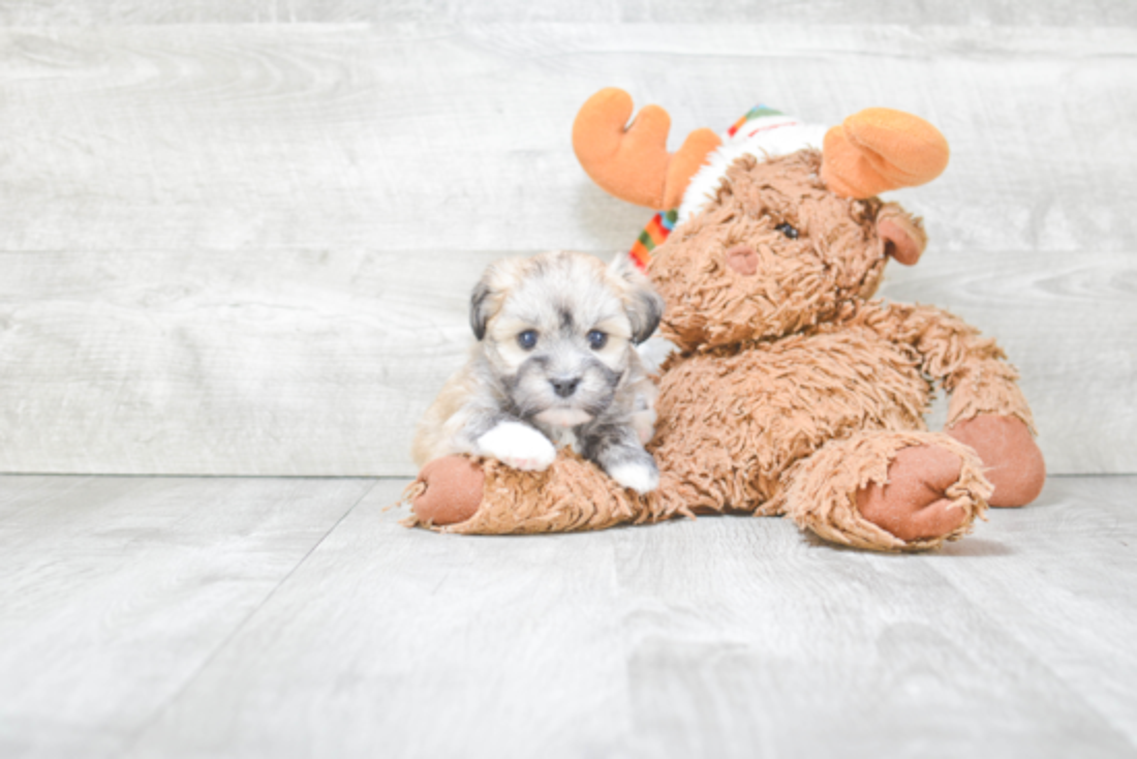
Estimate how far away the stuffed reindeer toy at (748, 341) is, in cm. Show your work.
Edges: (416, 476), (1045, 476)
Actual size: about 36.8 cm
Size in pixels = 1045 - 416 = 629 px
Focal length: about 960 px
Depth = focal length * actual size / size in pixels = 960 * 36.8 / 629 = 56.2 cm
